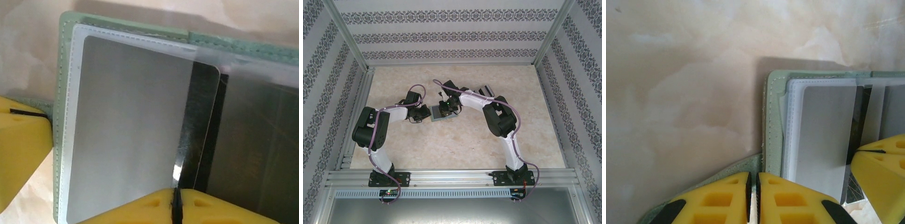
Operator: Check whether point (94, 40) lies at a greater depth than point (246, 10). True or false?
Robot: true
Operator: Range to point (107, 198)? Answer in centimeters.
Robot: 11.9
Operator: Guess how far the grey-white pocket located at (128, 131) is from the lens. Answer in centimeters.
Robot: 10.7
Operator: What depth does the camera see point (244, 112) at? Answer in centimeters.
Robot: 8.3
